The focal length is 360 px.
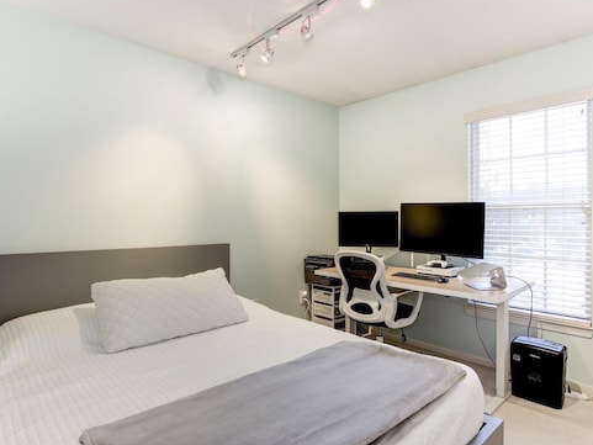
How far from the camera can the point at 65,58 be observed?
2279 millimetres

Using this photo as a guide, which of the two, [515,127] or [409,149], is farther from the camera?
[409,149]

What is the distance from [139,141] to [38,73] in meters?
0.67

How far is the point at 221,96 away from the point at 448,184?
2.11 metres

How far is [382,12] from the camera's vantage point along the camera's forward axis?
2.11 m

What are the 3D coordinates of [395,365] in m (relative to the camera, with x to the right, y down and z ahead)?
(0.41, 0.60, 1.50)

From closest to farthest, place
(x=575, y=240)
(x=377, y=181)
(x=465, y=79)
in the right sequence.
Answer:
1. (x=575, y=240)
2. (x=465, y=79)
3. (x=377, y=181)

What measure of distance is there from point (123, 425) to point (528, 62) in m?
3.30

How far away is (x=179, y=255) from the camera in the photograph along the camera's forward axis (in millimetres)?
2723

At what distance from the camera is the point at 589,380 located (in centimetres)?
243

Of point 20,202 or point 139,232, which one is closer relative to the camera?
point 20,202

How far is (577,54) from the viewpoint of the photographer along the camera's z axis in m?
2.42

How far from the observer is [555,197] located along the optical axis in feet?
8.48

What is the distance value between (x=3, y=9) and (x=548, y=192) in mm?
3738

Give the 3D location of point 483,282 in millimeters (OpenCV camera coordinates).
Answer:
(1362, 437, 2574)

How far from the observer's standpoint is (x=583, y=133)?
244 cm

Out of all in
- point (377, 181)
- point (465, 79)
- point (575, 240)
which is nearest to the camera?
point (575, 240)

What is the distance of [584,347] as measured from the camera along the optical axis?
8.04ft

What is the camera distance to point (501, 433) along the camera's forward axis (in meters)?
1.46

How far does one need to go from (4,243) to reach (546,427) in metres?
3.33

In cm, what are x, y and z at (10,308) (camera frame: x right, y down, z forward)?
(-162, 49, 209)

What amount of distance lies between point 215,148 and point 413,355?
2.20 meters

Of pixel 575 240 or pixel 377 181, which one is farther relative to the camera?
pixel 377 181
